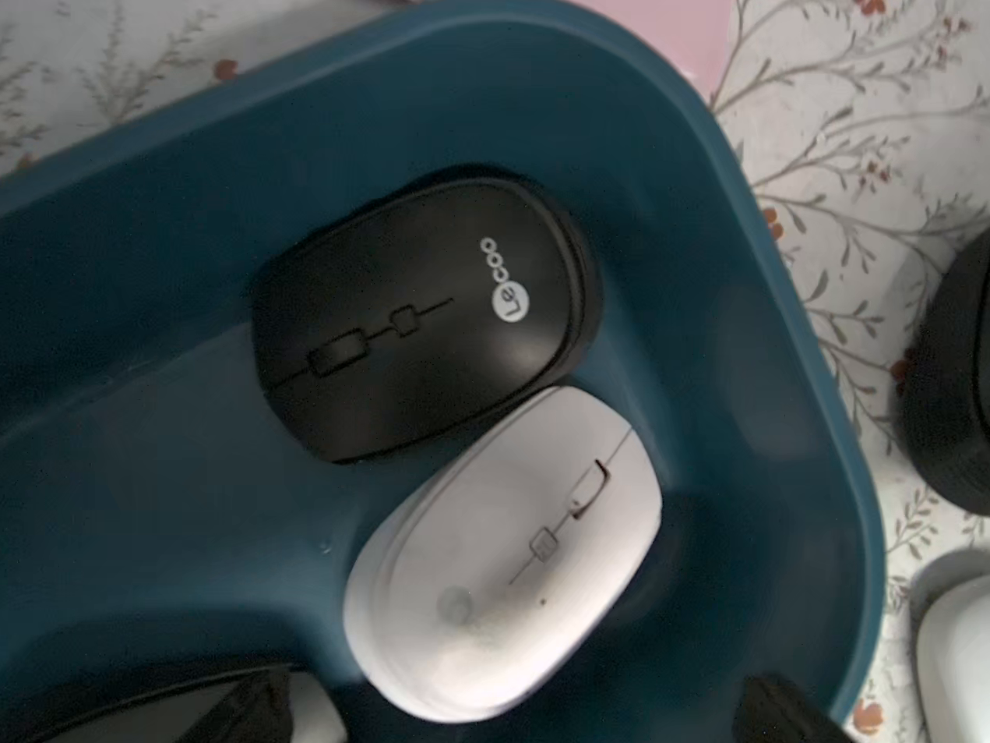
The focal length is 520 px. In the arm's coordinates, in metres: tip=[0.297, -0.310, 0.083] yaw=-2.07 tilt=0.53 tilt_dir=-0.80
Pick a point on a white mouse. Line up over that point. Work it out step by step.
White mouse: at (503, 559)
Where the gripper would land: (484, 636)
Offset right in the image: about 0.006 m
Offset up in the image: about 0.016 m
Image right, in the arm's axes = (cos(yaw), sin(yaw)) = (cos(-2.07), sin(-2.07)) = (-0.479, -0.878)
Image up, in the arm's axes = (-sin(yaw), cos(yaw)) = (0.878, -0.479)
Move = offset right * image right + offset up * image up = 0.006 * (-0.479, -0.878) + 0.016 * (0.878, -0.479) = (0.011, -0.013) m
Target = tip + move = (0.297, -0.310) + (0.011, -0.013) = (0.308, -0.323) m
Length of the move = sqrt(0.011^2 + (-0.013)^2) = 0.017 m
Lined up already (within 0.02 m)? 0.017 < 0.02, so yes
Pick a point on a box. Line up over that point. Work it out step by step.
Box: at (811, 422)
Where the gripper would land: (484, 636)
Offset right in the image: about 0.068 m
Offset up in the image: about 0.047 m
Image right, in the arm's axes = (cos(yaw), sin(yaw)) = (cos(-2.07), sin(-2.07)) = (-0.479, -0.878)
Image up, in the arm's axes = (-sin(yaw), cos(yaw)) = (0.878, -0.479)
Move = offset right * image right + offset up * image up = 0.068 * (-0.479, -0.878) + 0.047 * (0.878, -0.479) = (0.009, -0.082) m
Target = tip + move = (0.297, -0.310) + (0.009, -0.082) = (0.306, -0.392) m
Length of the move = sqrt(0.009^2 + (-0.082)^2) = 0.082 m
Lined up already (within 0.02 m)? 0.082 >= 0.02, so no
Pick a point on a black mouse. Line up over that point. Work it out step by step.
Black mouse: at (421, 318)
Where the gripper would land: (484, 636)
Offset right in the image: about -0.014 m
Offset up in the image: about 0.072 m
Image right, in the arm's axes = (cos(yaw), sin(yaw)) = (cos(-2.07), sin(-2.07)) = (-0.479, -0.878)
Image up, in the arm's axes = (-sin(yaw), cos(yaw)) = (0.878, -0.479)
Move = offset right * image right + offset up * image up = -0.014 * (-0.479, -0.878) + 0.072 * (0.878, -0.479) = (0.070, -0.022) m
Target = tip + move = (0.297, -0.310) + (0.070, -0.022) = (0.367, -0.332) m
Length of the move = sqrt(0.070^2 + (-0.022)^2) = 0.073 m
Lined up already (within 0.02 m)? 0.073 >= 0.02, so no
